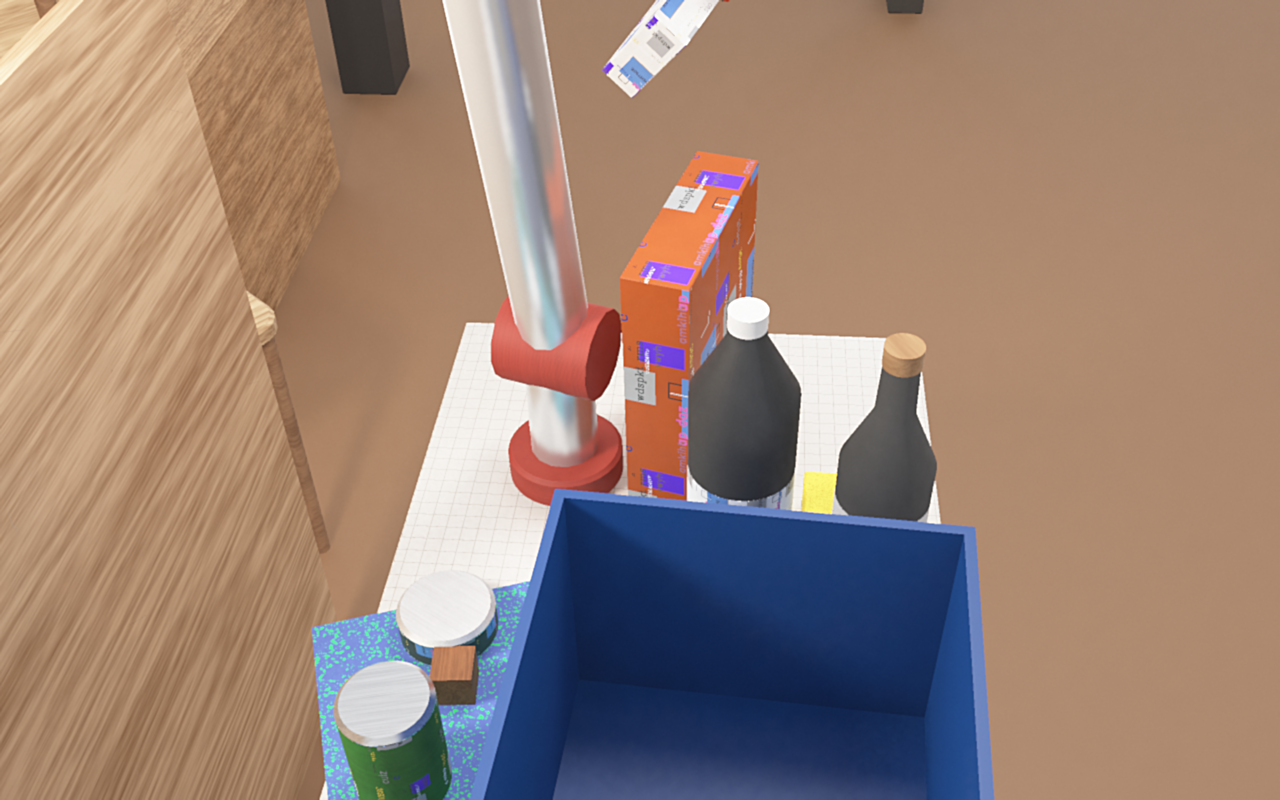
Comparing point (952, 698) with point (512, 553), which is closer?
point (952, 698)

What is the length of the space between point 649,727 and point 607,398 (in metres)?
0.411

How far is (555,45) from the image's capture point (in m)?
3.378

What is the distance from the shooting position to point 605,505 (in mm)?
919

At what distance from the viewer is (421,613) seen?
3.537 feet

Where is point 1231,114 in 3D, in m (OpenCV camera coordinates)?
(1.410, -0.680, 3.029)

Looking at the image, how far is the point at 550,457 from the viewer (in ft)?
3.950

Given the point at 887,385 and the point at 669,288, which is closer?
the point at 887,385

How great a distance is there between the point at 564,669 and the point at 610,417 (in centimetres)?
38.2

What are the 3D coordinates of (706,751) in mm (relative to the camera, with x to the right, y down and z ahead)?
(53, 279, 1008)

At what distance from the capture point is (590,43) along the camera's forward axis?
3.382 meters

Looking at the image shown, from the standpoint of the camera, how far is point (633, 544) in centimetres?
94.2

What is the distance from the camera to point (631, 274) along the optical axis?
102.1 centimetres

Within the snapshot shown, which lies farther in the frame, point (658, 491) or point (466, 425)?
point (466, 425)

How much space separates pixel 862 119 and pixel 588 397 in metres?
2.114

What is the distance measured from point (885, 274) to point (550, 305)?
1.614 m

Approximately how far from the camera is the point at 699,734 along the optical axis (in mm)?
1020
